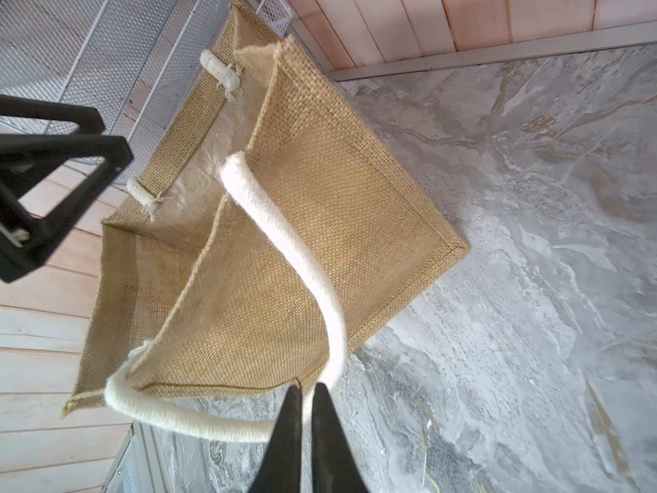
Need depth of point (596, 84) from the camera. Report lengths in cm. A rough figure will do. Answer in JSON.

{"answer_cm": 26}

i need the depth for point (582, 24)
Report lengths in cm. A rough figure will do. Answer in JSON.

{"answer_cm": 29}

So how far away from us is point (386, 190) in this picture? Report lengths in cm. A rough figure will do. Answer in JSON.

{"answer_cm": 19}

